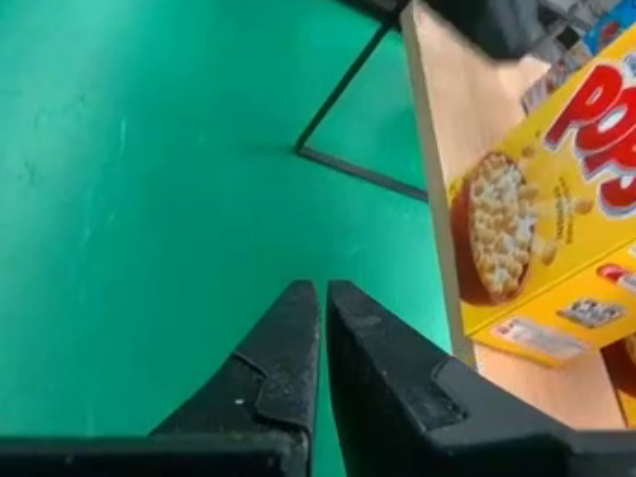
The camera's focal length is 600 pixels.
From the camera's viewpoint, the farther of pixel <6, 335> and pixel <219, 396> is pixel <6, 335>.
Pixel <536, 264> lies at roughly 194 millimeters from the camera.
From the viewpoint of this photo, pixel <197, 342> is 330 millimeters away.
Seen from the camera, pixel <330, 195> lies at a depth of 444 millimeters.
The scene depth at pixel <605, 65> is 186 millimeters.
Pixel <425, 242> sits 470 millimeters from the camera.
